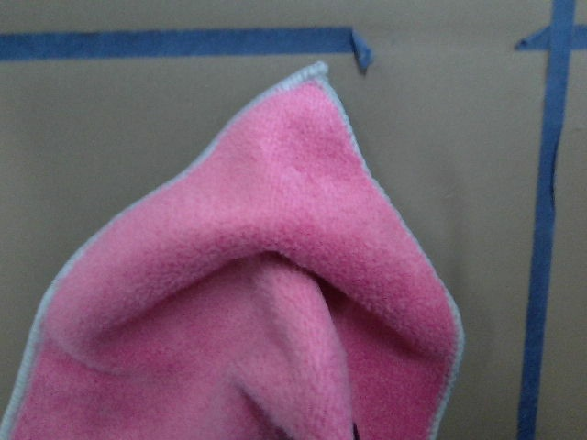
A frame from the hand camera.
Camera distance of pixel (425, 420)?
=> 0.173 m
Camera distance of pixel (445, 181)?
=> 0.183 m
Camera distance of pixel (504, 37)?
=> 0.174 m
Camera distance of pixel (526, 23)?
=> 0.174 m
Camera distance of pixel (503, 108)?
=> 0.179 m
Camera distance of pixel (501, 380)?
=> 0.202 m
